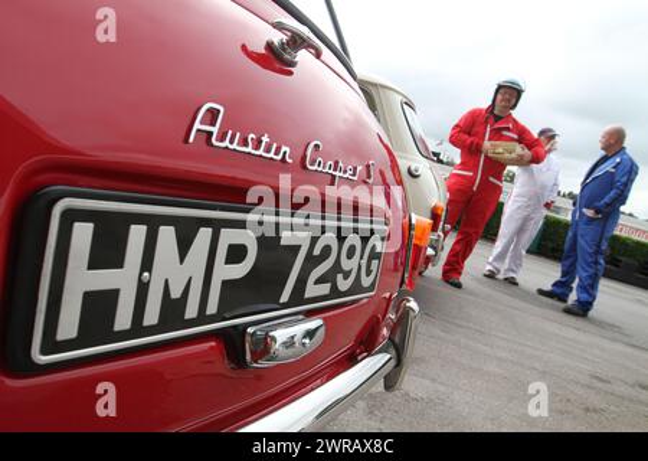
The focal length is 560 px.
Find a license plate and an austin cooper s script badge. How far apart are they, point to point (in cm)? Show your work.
License plate: at (189, 272), depth ≈ 57.9 cm
Austin cooper s script badge: at (270, 147), depth ≈ 61.5 cm
Offset in the image plane ≈ 15.7 cm
Depth offset = 61.5 − 57.9 = 3.6 cm
Straight-line distance = √(offset in the image plane² + depth offset²) = √(15.7² + 3.6²) = 16.1 cm
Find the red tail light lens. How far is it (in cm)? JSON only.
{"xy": [416, 248], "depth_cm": 108.3}
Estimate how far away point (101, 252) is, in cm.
53.2
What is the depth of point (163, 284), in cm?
56.7
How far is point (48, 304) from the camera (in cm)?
51.8
